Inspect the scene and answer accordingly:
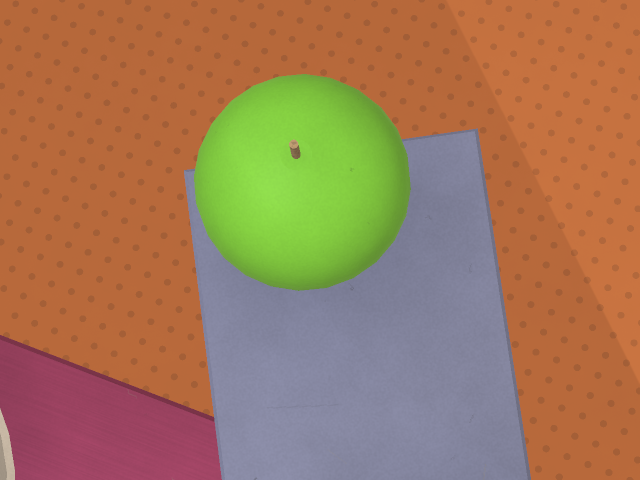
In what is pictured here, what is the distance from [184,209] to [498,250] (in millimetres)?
228

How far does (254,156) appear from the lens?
0.76 meters

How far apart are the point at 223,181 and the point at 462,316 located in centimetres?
8.6

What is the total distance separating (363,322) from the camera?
0.80 meters

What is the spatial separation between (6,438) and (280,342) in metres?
0.24

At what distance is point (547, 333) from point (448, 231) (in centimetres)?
116.0

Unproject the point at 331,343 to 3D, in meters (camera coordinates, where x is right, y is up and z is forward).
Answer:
(0.003, -0.030, 0.798)

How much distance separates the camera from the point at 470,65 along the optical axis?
2009 mm

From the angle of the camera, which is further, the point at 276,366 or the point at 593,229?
the point at 593,229

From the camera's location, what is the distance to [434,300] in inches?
31.47

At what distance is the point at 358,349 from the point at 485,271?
0.04 m

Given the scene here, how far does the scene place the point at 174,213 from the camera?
1.99 m

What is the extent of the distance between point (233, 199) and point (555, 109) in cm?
125.7

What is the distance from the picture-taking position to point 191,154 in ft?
6.58

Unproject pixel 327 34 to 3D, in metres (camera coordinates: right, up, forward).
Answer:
(0.005, 0.151, 2.021)

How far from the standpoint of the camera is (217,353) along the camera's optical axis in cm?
79.9

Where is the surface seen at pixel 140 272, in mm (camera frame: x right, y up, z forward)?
(-129, -23, 1984)

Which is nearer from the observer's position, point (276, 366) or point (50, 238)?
point (276, 366)

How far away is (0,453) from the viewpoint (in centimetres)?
100.9

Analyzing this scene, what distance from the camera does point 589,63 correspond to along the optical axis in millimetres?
2004
